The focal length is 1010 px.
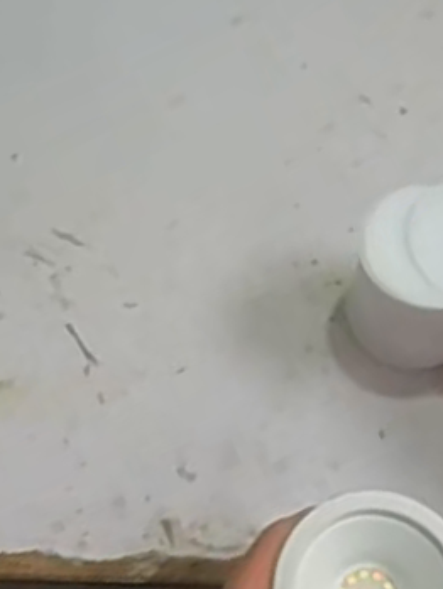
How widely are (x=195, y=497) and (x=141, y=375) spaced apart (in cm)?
6.3

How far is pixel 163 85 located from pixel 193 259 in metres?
0.110

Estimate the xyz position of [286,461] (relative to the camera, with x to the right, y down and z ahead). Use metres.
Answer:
(0.029, 0.074, 0.447)

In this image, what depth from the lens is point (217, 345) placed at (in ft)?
1.560

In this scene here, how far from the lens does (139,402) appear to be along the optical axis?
1.516 feet

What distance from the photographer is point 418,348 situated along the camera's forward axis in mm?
473

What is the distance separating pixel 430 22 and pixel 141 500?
31.9cm

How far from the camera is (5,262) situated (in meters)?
0.495

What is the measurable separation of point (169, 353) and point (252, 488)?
7.5 centimetres

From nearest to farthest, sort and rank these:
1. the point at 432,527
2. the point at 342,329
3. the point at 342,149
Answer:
1. the point at 432,527
2. the point at 342,329
3. the point at 342,149

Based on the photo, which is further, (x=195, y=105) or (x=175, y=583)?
(x=195, y=105)

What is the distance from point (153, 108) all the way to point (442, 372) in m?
0.207

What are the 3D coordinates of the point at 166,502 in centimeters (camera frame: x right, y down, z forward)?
(-2.4, 9.1, 44.0)

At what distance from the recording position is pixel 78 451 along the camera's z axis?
0.451 m

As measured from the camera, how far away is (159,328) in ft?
1.573

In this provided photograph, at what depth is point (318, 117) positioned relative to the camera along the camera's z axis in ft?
1.771

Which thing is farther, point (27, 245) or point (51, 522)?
point (27, 245)

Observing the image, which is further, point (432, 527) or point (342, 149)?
point (342, 149)

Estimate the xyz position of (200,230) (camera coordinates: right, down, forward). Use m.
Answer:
(-0.011, -0.032, 0.506)

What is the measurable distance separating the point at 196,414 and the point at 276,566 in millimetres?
114

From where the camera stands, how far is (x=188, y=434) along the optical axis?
0.455 meters

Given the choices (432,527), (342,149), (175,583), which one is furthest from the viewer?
(342,149)

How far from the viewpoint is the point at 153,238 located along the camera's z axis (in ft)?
1.650
